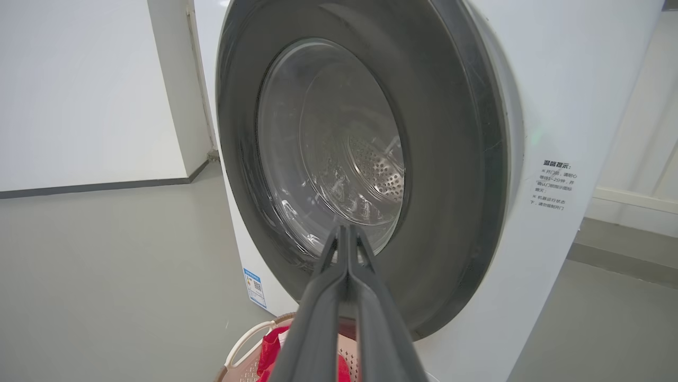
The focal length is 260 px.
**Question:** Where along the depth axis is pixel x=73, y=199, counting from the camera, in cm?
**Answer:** 156.0 cm.

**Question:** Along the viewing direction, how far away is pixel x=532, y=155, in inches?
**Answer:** 9.7 in.

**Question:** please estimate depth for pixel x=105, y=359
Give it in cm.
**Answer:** 59.8 cm.

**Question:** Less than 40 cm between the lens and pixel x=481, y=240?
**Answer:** Yes.

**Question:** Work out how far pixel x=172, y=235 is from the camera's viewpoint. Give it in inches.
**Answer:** 44.4 in.

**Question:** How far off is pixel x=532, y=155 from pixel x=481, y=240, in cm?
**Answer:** 12.0 cm.

